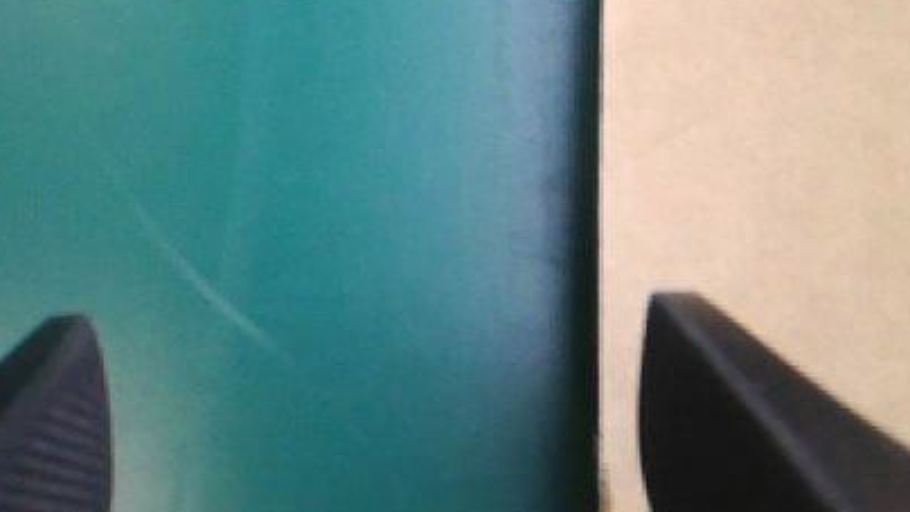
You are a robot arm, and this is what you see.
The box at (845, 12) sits 21 cm from the gripper's fingertips.
